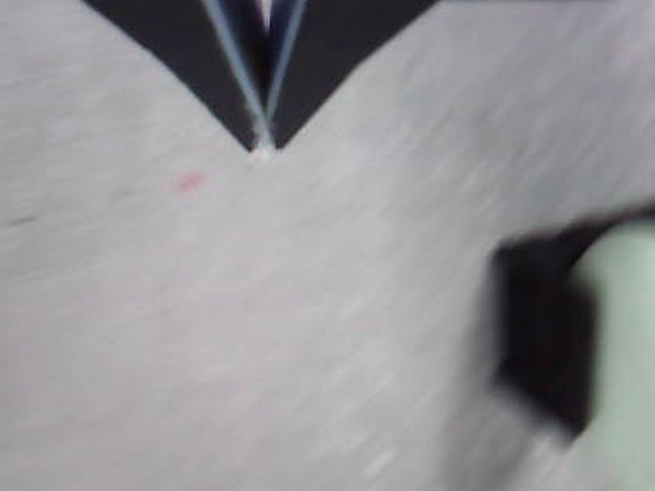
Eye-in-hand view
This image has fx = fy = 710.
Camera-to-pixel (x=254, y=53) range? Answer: Maybe 0.108 metres.
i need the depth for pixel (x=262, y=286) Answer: Approximately 0.424 metres.
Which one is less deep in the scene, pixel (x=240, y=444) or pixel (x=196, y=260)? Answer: I'd say pixel (x=196, y=260).
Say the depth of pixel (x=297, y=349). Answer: The camera is 0.453 metres from pixel (x=297, y=349).
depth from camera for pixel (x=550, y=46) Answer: Maybe 0.447 metres.
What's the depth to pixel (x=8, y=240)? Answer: Estimated at 0.350 metres.
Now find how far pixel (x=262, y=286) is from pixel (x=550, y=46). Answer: Just about 0.224 metres.
